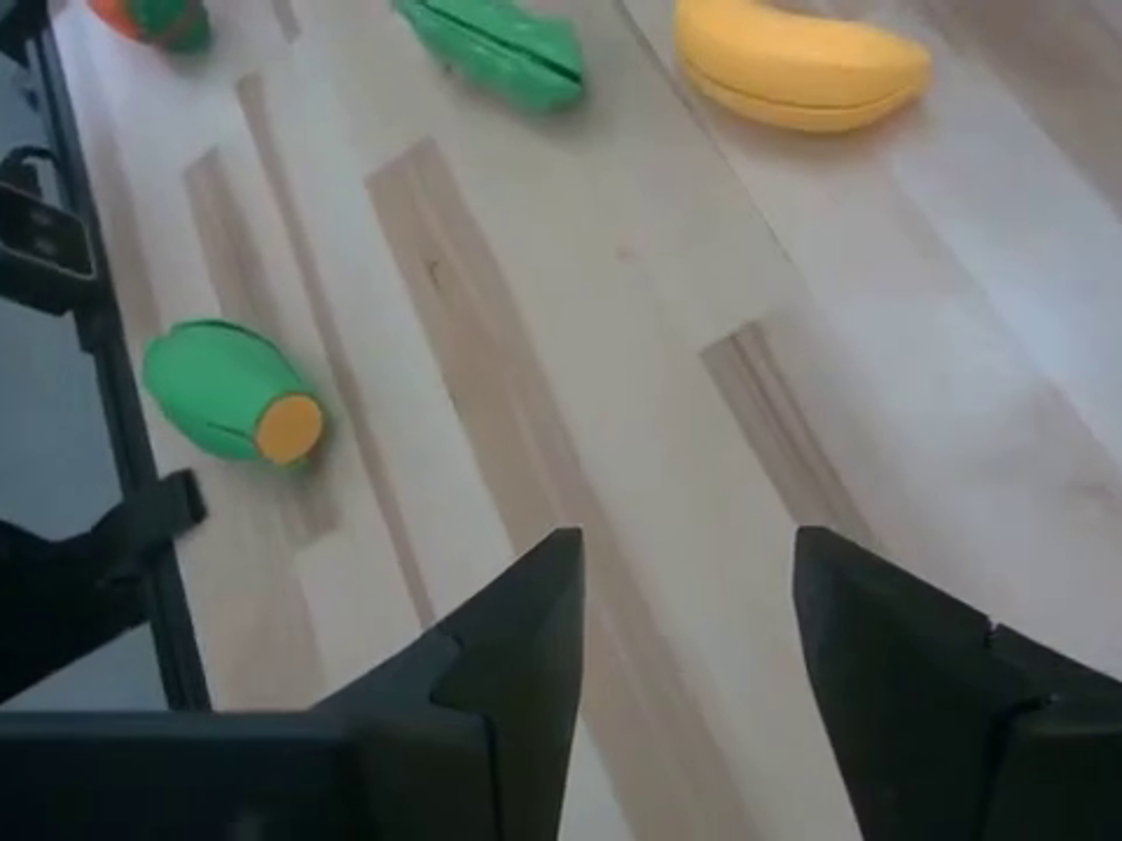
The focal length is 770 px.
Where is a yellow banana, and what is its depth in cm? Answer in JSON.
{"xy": [812, 73], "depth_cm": 24.4}
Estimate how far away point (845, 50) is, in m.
0.24
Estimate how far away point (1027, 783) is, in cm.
5.5
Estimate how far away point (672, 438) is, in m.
0.26
